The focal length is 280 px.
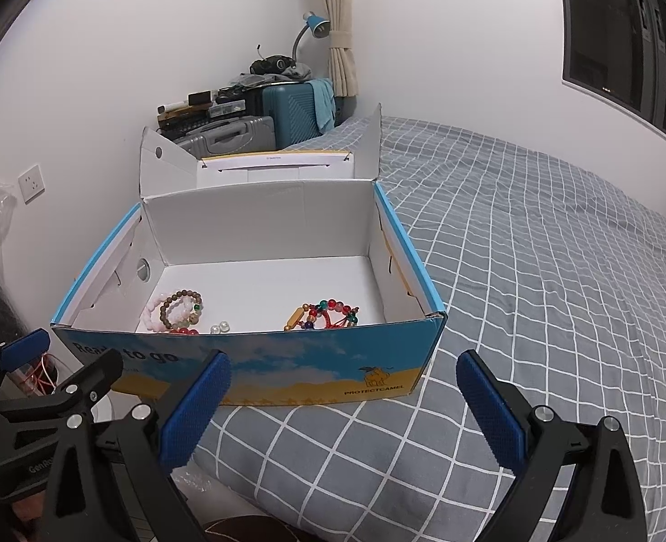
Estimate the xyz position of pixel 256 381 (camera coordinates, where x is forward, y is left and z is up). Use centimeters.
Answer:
(20.3, 6.1, -8.6)

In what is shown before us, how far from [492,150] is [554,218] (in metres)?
0.458

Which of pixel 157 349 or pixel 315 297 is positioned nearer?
pixel 157 349

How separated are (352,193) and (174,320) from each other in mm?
278

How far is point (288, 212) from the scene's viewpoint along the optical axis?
36.4 centimetres

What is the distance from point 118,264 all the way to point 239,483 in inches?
11.07

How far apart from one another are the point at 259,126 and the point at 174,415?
101.1 centimetres

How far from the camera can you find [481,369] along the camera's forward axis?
0.087m

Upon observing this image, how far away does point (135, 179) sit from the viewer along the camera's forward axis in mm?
780

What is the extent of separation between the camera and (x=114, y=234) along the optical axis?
0.262 m

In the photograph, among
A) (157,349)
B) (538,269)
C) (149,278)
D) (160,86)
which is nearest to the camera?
(157,349)

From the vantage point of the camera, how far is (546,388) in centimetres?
22.5

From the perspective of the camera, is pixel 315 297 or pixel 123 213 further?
pixel 123 213

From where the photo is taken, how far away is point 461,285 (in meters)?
0.356

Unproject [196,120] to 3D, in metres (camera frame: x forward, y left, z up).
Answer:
(0.784, 0.475, 0.517)

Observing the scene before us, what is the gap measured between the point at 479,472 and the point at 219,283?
379 millimetres

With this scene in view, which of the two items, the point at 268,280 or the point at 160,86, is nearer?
the point at 268,280

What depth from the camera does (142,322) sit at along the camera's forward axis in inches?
12.10

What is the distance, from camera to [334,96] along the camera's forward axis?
110.6 cm

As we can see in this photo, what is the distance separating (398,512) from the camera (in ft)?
0.508

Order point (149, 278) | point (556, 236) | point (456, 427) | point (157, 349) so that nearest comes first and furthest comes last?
point (157, 349)
point (456, 427)
point (149, 278)
point (556, 236)

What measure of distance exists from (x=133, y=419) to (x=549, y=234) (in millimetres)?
730

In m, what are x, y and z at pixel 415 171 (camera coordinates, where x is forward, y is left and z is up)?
(0.766, -0.240, 0.296)
